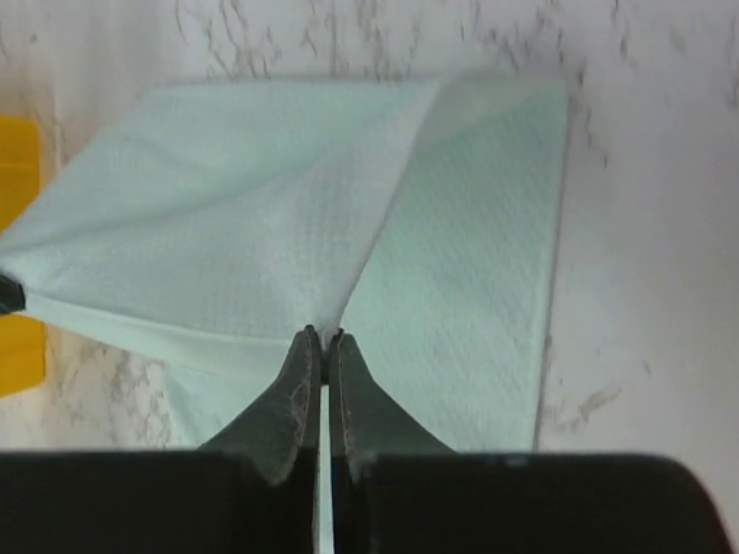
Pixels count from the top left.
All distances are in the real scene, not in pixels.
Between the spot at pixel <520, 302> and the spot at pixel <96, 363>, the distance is 13.0 inches.
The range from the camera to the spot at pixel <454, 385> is 10.1 inches.
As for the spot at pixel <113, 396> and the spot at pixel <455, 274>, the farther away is the spot at pixel <113, 396>.
